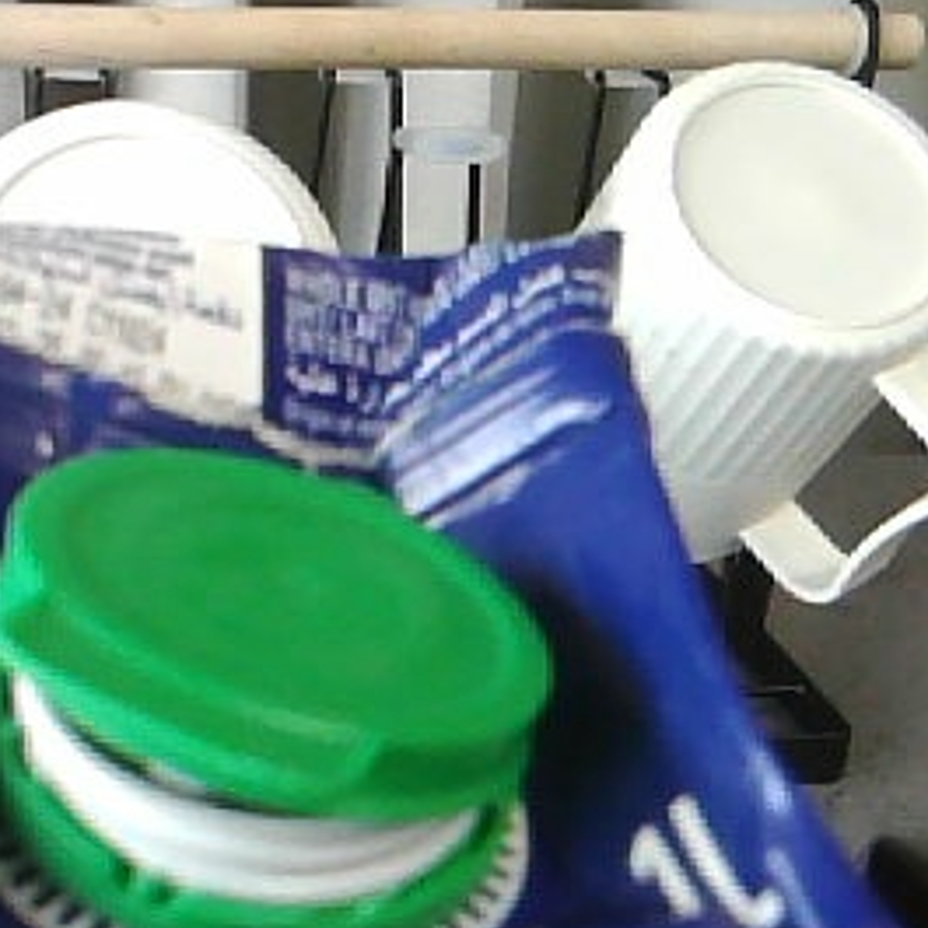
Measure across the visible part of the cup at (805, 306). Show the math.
Physical size ≈ 11.3 cm
Opposite edges: (733, 68), (883, 564)
Size in pixels = √((883 − 733)² + (564 − 68)²) = 518 px
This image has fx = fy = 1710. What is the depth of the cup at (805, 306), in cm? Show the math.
Depth = focal length × physical size / size in pixels = 1710 × 11.3 / 518 = 37.3 cm
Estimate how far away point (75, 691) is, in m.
0.081
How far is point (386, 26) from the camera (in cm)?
39.5
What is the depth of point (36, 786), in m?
0.086
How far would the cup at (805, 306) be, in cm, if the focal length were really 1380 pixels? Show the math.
Depth = focal length × physical size / size in pixels = 1380 × 11.3 / 518 = 30.1 cm
